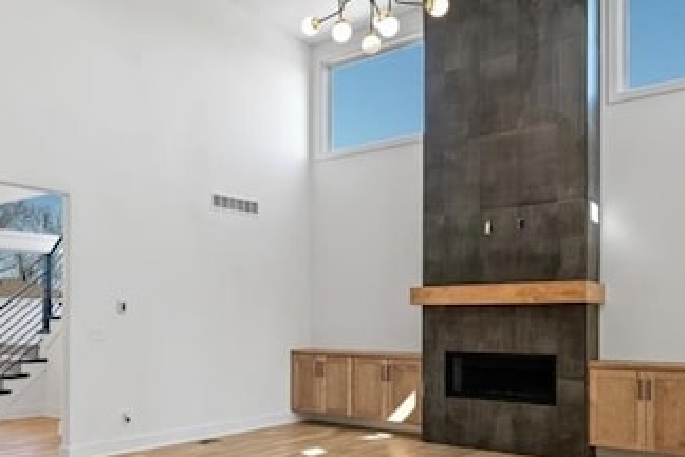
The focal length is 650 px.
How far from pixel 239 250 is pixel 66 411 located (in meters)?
2.92

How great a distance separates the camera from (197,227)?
7.23m

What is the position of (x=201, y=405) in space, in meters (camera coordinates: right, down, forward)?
(-1.58, 1.98, 7.02)

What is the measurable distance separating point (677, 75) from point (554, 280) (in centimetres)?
218

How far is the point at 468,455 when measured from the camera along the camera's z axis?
654 cm

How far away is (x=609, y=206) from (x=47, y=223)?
29.3ft

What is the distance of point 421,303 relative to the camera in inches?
289

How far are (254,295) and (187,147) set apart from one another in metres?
1.97

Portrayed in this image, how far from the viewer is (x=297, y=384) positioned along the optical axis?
8311mm

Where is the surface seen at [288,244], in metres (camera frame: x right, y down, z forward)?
(-0.73, 0.22, 8.59)

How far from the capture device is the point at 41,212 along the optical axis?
11.1 meters

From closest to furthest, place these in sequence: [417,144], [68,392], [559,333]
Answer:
[68,392] < [559,333] < [417,144]

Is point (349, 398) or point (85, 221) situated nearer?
point (85, 221)

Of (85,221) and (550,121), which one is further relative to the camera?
(550,121)

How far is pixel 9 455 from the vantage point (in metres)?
5.72

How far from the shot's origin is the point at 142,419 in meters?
6.27

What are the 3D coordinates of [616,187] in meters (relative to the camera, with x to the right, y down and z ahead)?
(2.60, -0.35, 7.10)

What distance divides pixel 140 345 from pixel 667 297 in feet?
16.6

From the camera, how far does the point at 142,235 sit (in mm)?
6555

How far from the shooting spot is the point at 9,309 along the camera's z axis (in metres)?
9.96

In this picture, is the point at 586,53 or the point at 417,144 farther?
the point at 417,144

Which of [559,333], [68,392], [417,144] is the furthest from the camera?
[417,144]

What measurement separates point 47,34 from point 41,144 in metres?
1.02
